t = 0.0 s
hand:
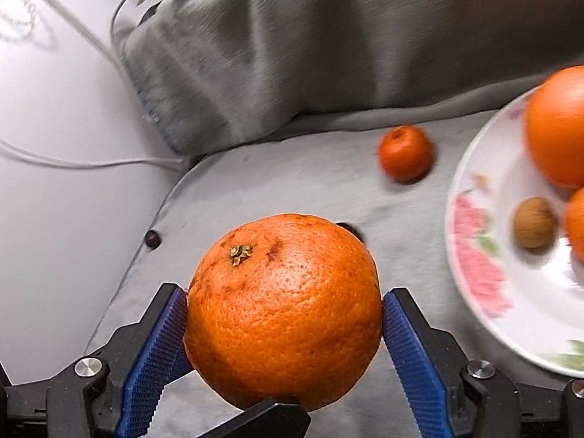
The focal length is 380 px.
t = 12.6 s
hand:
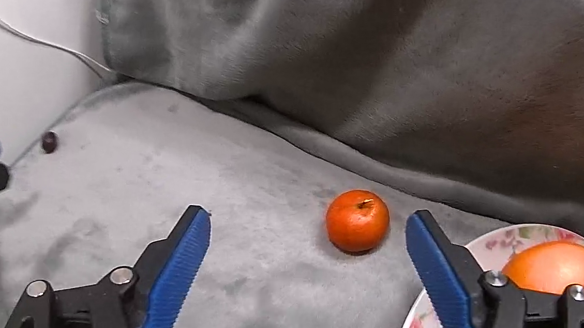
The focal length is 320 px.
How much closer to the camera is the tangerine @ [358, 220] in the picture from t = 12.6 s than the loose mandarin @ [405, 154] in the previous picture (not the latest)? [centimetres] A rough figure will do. 7
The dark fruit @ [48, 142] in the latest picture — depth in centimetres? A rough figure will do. 27
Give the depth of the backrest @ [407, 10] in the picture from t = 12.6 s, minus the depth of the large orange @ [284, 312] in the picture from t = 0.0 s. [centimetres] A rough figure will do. 6
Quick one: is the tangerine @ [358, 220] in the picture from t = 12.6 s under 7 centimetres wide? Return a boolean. True
